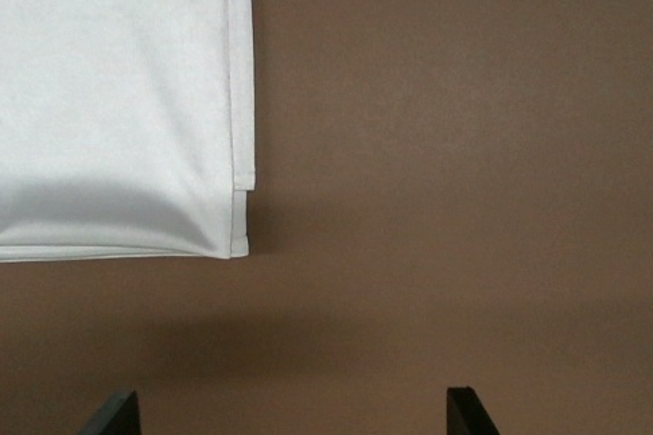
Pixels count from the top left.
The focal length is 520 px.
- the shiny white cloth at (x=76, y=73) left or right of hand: left
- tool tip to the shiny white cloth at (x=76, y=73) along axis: 5.7 inches
